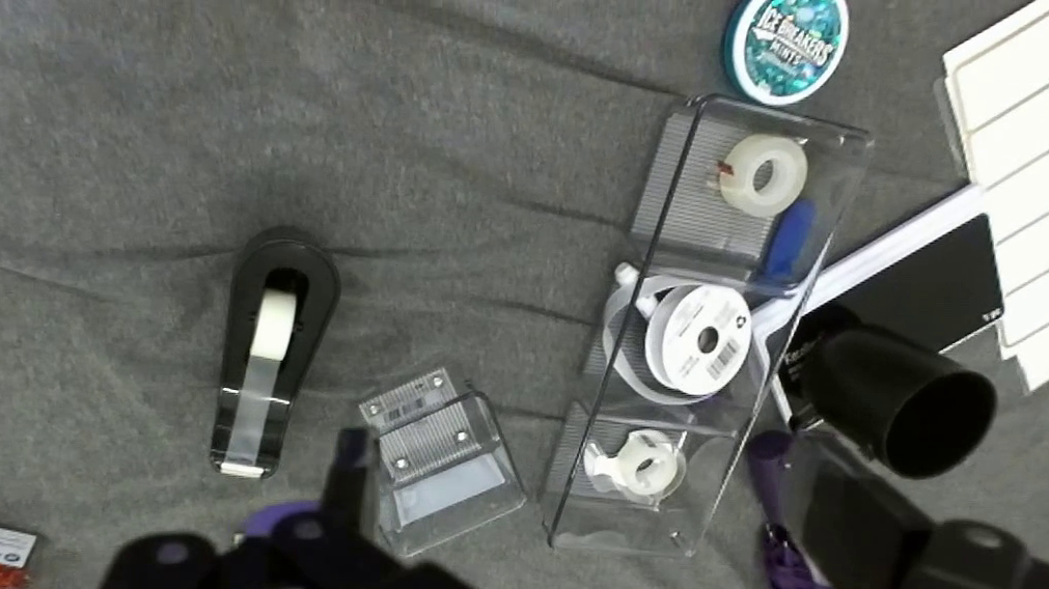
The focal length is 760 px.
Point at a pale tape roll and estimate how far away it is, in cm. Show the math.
Location: (737, 177)
Edges: (717, 167), (804, 183)
Size in pixels = sqrt((804 - 717)**2 + (183 - 167)**2) = 88 px
Actual size ~ 6.1 cm
Distance = focal length * actual size / size in pixels = 760 * 6.1 / 88 = 52.7 cm
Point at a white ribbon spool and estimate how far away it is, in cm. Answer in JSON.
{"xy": [686, 328], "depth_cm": 56.0}
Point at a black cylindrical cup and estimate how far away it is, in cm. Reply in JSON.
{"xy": [873, 374], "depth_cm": 52.8}
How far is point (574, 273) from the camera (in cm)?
55.7
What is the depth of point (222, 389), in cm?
49.5
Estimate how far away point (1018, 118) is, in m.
0.569
